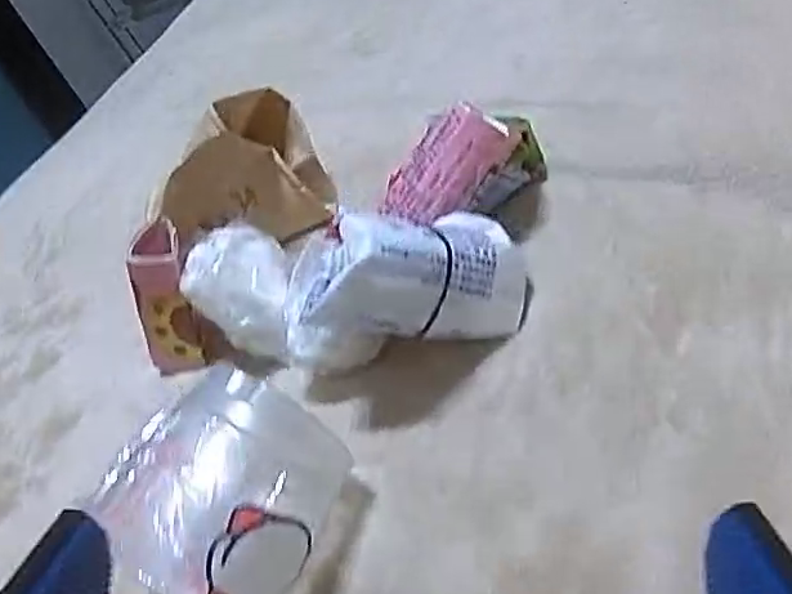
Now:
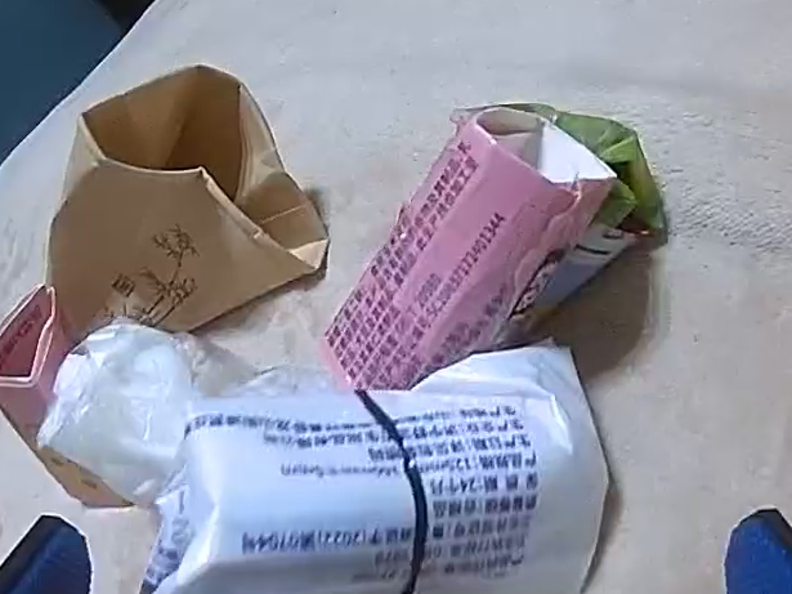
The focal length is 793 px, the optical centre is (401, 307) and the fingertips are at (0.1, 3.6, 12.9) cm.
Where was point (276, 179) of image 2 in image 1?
[309, 161]
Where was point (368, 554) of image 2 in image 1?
[429, 268]
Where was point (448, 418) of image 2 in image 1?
[453, 227]
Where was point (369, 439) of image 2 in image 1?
[422, 227]
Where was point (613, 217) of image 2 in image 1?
[519, 161]
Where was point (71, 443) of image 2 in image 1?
[208, 287]
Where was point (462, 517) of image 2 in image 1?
[466, 262]
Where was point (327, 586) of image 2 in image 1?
[410, 282]
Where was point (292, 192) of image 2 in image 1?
[318, 170]
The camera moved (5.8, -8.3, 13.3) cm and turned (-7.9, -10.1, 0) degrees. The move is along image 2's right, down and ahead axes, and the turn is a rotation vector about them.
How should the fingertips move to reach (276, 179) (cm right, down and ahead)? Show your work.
In image 1: (309, 161)
Lens distortion: small
Without the rotation = (309, 161) rotated by (7.9, 10.1, 0) degrees = (449, 45)
Shift in x = 449 - 276 = 173 px
Pixels from centre = 449 - 401 = 48 px
Depth = (focal length · move right - pixels from centre · move ahead) / shift = (793 · 5.8 - 48 · 13.3) / 173 = (4599.4 - 638.4) / 173 = 3961 / 173 = 22.9 cm
Right of the camera = (x - centre x) · depth / focal length = (276 - 401) · 22.9 / 793 = -3.6 cm
Down from the camera = (y - centre y) · depth / focal length = (179 - 307) · 22.9 / 793 = -3.7 cm
From the fingertips = (right, down, depth) - fingertips = (-3.6, -3.7, 22.9) - (0.1, 3.6, 12.9) = (-3.7, -7.3, 10.0) cm
Is that point where the fingertips would close? no
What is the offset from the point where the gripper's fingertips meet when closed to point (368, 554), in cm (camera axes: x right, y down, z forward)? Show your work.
In image 1: (429, 268)
Lens distortion: small
Without the rotation = (429, 268) rotated by (7.9, 10.1, 0) degrees = (573, 155)
Shift in y = 155 - 554 = -399 px
Pixels from centre = 155 - 307 = -152 px
Depth = (focal length · move down - pixels from centre · move ahead) / shift = (793 · (-8.3) - (-152) · 13.3) / (-399) = (-6581.9 - (-2021.6)) / (-399) = -4560.3 / (-399) = 11.4 cm
Right of the camera ≈ -0.5 cm
Down from the camera ≈ 3.7 cm
From the fingertips = (right, down, depth) - fingertips = (-0.5, 3.7, 11.4) - (0.1, 3.6, 12.9) = (-0.6, 0.1, -1.5) cm
Is that point where the fingertips would close? yes
